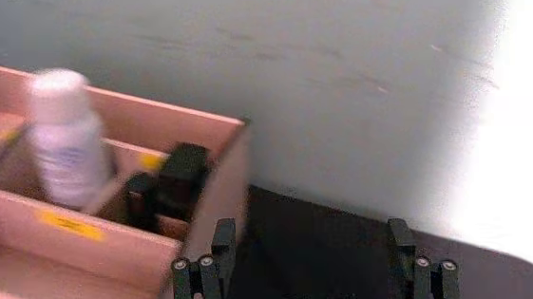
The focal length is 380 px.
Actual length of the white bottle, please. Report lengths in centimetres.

10.4 cm

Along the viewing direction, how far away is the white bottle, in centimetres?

25.2 cm

